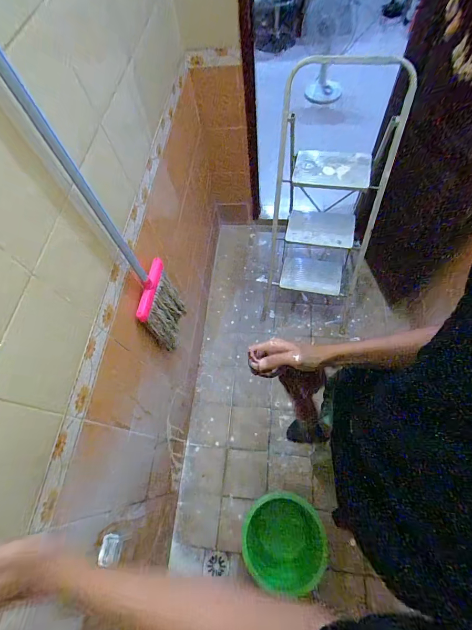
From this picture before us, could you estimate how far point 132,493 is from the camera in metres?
1.017

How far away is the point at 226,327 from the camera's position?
166.0 centimetres

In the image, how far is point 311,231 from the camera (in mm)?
1356

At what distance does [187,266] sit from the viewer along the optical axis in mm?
2026

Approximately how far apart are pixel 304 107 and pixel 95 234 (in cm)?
243.2

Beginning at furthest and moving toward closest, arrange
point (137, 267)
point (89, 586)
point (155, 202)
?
point (155, 202), point (137, 267), point (89, 586)

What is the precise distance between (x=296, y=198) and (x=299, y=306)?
25.26 inches

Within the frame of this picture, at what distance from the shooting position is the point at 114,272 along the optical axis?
2.484 feet

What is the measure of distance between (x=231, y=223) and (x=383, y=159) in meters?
0.969

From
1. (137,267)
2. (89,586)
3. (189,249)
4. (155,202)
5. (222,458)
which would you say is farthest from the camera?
(189,249)

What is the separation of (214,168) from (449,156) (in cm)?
104.9

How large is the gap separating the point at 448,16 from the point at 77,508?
183.6 centimetres

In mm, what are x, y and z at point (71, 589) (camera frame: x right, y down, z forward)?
(-171, 285, 316)

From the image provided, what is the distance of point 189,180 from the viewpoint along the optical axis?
5.393 ft

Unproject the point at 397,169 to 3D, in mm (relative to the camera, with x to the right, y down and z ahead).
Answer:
(613, -555, 1157)

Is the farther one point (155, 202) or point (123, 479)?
point (155, 202)

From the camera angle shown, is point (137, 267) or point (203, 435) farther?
point (203, 435)

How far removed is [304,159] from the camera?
4.086ft

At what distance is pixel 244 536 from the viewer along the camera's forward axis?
106.4 cm

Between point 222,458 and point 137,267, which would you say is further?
point 222,458

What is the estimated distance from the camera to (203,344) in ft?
5.329

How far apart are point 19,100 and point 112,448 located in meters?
0.984

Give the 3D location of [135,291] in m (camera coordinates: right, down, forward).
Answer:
(-0.282, -0.066, 0.852)
